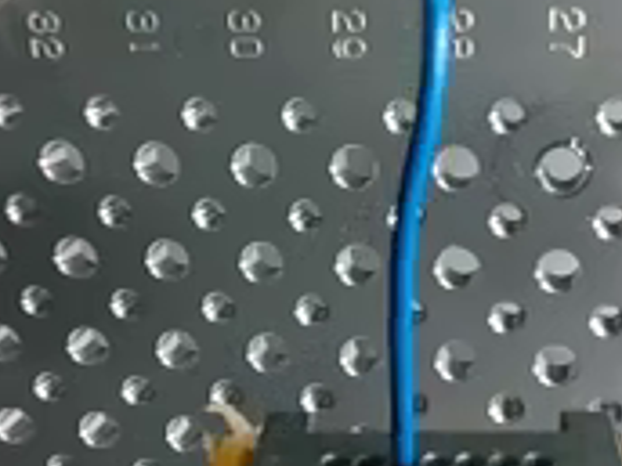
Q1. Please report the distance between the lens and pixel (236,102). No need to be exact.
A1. The distance between the lens and pixel (236,102) is 214 mm.

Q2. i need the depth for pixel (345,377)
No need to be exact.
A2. Pixel (345,377) is at a depth of 225 mm.

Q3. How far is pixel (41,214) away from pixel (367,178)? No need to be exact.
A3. The distance separating pixel (41,214) and pixel (367,178) is roughly 69 mm.

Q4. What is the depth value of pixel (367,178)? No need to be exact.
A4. In camera coordinates, pixel (367,178) has a depth of 212 mm.

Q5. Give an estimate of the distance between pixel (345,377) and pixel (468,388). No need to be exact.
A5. The Euclidean distance from pixel (345,377) to pixel (468,388) measures 26 mm.

